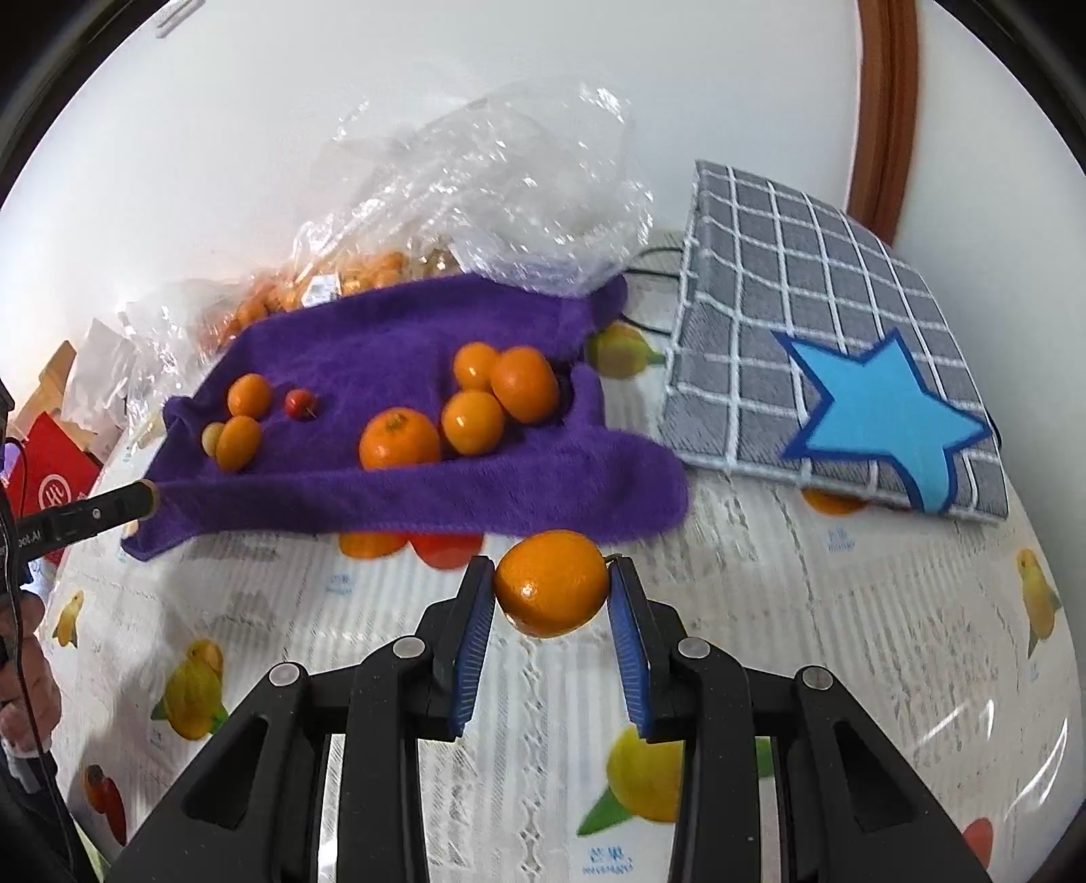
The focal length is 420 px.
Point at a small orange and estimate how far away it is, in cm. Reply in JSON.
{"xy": [522, 378], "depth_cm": 21.0}
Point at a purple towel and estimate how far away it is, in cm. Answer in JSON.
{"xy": [375, 350], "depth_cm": 30.8}
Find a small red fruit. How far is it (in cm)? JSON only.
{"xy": [299, 403], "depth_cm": 25.2}
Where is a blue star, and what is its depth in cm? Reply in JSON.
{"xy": [876, 409], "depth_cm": 18.8}
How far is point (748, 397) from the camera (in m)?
0.205
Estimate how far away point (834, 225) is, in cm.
27.0
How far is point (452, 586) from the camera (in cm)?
18.0
